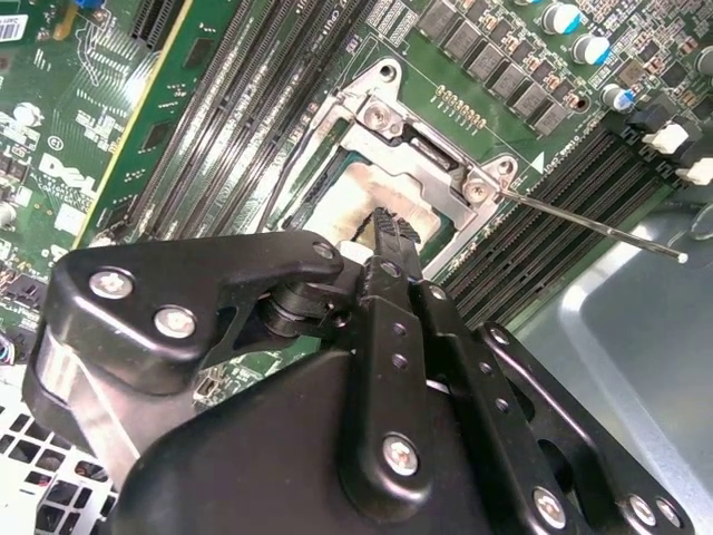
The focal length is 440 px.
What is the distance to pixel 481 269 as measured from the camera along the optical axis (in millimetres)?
186

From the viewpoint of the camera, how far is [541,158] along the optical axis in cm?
16.3

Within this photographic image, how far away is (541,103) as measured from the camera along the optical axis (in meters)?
0.148

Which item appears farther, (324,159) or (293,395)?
(324,159)

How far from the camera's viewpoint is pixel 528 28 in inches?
5.50

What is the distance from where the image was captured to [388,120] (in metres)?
0.148

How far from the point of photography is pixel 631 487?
0.084 meters

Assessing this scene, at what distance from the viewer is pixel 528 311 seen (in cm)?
19.9

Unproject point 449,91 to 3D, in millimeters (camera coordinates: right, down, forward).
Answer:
(32, -59, 149)

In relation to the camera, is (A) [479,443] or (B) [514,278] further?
(B) [514,278]

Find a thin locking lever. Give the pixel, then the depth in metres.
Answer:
(591, 226), 0.123 metres

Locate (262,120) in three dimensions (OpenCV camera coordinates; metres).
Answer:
(-0.032, -0.050, 0.152)

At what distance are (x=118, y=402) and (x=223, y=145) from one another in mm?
112

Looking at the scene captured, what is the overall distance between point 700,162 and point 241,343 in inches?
6.32

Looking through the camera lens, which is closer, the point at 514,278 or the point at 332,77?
the point at 332,77

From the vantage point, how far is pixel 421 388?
0.078 meters

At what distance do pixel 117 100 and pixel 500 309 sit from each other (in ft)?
0.563

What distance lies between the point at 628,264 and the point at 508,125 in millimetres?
81
